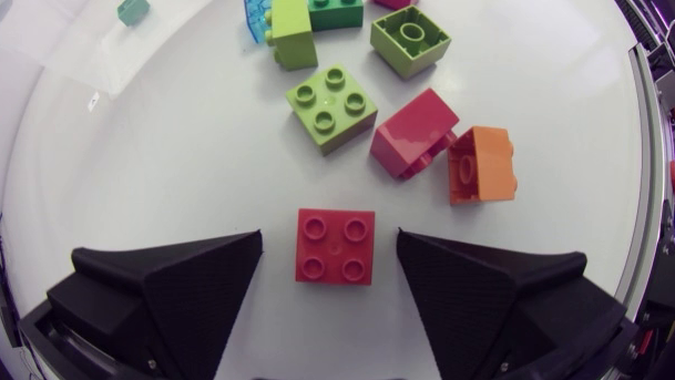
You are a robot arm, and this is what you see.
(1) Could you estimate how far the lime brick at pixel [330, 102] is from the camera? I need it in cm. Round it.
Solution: 11
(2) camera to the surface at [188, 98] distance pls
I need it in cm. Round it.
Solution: 13
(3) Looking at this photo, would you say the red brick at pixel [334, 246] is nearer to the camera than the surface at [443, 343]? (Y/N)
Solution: N
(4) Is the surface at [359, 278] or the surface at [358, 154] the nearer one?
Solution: surface at [359, 278]
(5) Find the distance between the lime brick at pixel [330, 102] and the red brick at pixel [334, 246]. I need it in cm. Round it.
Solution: 6
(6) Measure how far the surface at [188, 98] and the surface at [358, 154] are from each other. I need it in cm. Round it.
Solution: 11
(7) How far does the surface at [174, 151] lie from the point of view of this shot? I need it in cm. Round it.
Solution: 13
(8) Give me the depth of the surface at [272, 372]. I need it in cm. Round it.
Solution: 11
